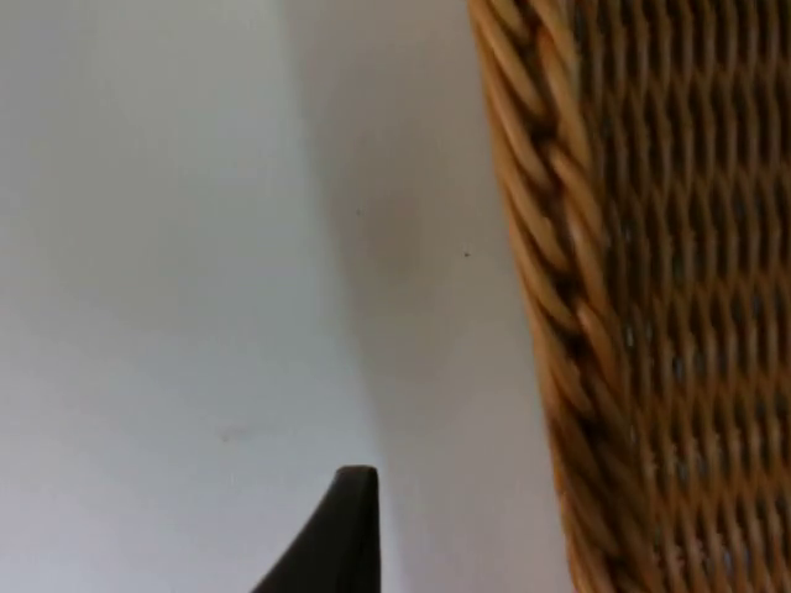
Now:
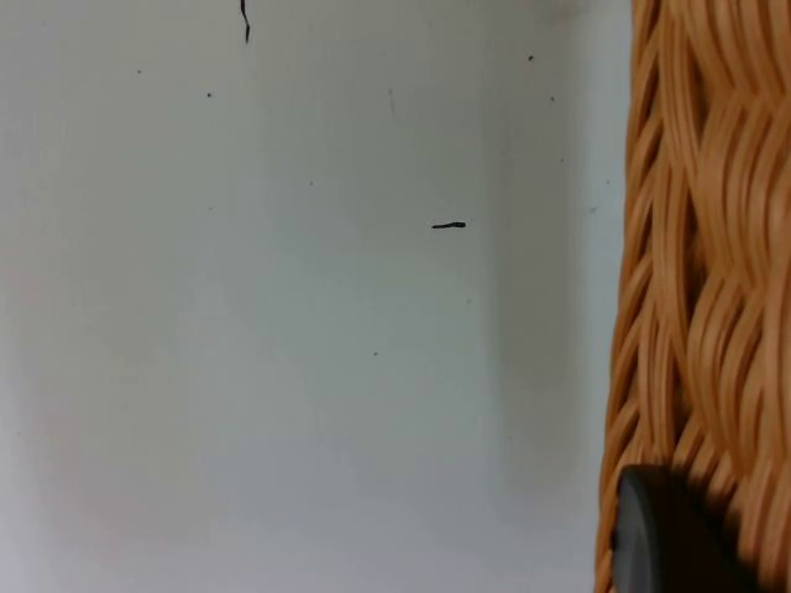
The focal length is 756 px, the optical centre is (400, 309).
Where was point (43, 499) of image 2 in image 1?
out of view
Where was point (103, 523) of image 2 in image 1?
out of view
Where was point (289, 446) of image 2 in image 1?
out of view
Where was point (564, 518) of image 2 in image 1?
out of view
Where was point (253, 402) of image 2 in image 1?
out of view
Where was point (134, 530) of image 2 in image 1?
out of view
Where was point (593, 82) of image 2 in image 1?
out of view
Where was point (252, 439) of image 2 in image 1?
out of view
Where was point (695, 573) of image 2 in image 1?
on the gripper
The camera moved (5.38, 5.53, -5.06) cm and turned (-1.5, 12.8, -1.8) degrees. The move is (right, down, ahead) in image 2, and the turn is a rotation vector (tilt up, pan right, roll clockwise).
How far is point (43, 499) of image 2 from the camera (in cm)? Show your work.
In image 1: out of view, so can't triangulate
Depth ≈ 25.0 cm
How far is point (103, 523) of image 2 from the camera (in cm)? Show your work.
In image 1: out of view, so can't triangulate
Depth ≈ 25.9 cm
